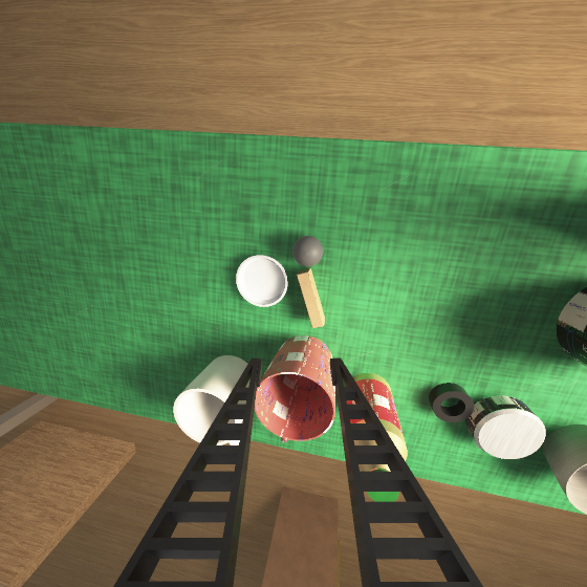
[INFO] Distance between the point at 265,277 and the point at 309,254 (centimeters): 8.7 cm
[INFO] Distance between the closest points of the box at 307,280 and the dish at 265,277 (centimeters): 1.7 cm
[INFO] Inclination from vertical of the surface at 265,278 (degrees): 90 degrees
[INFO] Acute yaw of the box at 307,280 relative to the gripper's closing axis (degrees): 74 degrees
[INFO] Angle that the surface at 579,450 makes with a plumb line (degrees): 11 degrees
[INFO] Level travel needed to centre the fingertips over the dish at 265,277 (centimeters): 8.8 cm
